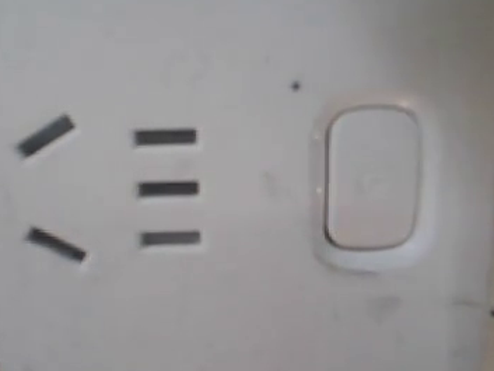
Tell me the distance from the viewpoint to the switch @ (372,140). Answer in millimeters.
Somewhere near 71 millimeters.
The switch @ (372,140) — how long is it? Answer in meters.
close to 0.015 meters
